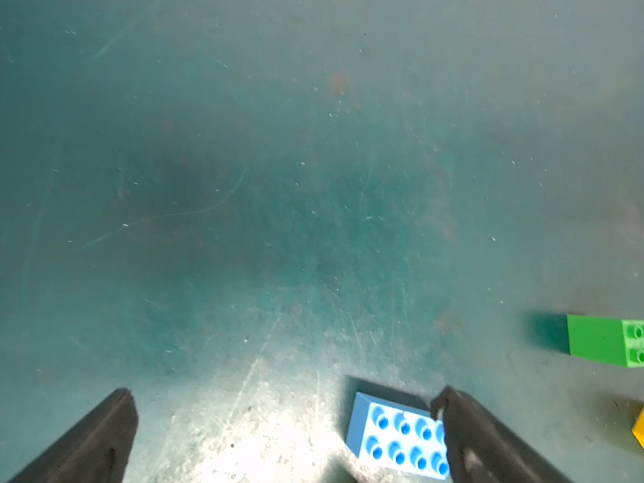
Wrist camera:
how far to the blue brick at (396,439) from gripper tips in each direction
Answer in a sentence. The end effector reaches the blue brick at (396,439) with its fingertips after moving 6.7 cm to the right, 10.3 cm down and 5.6 cm forward.
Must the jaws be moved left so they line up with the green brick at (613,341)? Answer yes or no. no
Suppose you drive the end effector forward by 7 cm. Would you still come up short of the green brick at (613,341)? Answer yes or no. yes
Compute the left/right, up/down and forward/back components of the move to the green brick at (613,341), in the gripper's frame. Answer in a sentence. In the end effector's own frame, reaching the green brick at (613,341) takes a move of 24.5 cm to the right, 8.7 cm down and 11.5 cm forward.
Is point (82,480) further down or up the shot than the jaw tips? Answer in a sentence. In the shot, point (82,480) appears further down.
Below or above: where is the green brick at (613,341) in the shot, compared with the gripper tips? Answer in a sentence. In the shot, the green brick at (613,341) is above the gripper tips.
